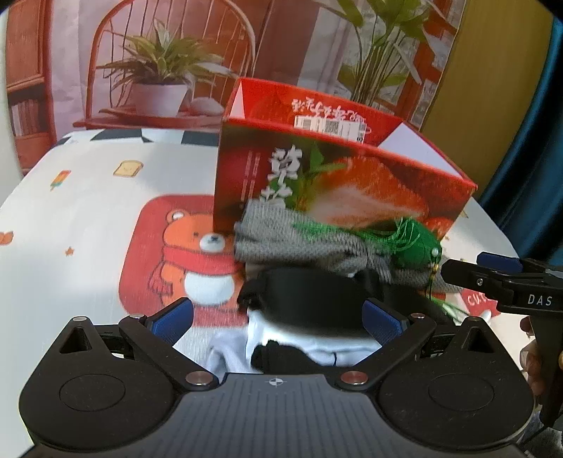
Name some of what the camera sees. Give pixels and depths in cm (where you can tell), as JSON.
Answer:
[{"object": "white cloth", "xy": [281, 341]}, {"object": "red strawberry box", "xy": [337, 183], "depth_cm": 23.8}, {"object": "grey knitted cloth", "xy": [299, 240], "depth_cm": 23.5}, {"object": "tabletop", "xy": [88, 197], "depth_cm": 26.8}, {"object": "black garment", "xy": [310, 299], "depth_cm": 20.8}]

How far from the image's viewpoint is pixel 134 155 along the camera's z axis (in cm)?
35.3

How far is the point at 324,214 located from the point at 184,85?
0.473 metres

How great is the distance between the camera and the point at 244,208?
254 millimetres

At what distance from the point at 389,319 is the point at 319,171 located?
0.513ft

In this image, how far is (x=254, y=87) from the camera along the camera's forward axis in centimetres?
35.5

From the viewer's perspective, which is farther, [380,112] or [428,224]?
[380,112]

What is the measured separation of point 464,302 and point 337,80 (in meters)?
0.538

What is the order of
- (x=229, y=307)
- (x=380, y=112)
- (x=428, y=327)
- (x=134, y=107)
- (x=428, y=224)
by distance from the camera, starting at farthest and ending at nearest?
1. (x=134, y=107)
2. (x=380, y=112)
3. (x=428, y=224)
4. (x=229, y=307)
5. (x=428, y=327)

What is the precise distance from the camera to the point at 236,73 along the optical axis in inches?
19.63

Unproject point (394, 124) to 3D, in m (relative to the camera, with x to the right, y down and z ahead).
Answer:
(0.209, -0.199, 0.403)

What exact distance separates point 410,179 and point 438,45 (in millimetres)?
570

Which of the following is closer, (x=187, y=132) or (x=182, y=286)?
(x=182, y=286)

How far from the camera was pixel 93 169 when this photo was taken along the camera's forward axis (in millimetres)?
310

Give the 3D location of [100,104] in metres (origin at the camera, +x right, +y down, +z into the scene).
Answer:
(-0.431, -0.322, 0.470)

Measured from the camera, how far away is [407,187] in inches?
9.52

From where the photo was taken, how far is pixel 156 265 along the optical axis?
0.227 m

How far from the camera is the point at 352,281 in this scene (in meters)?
0.240
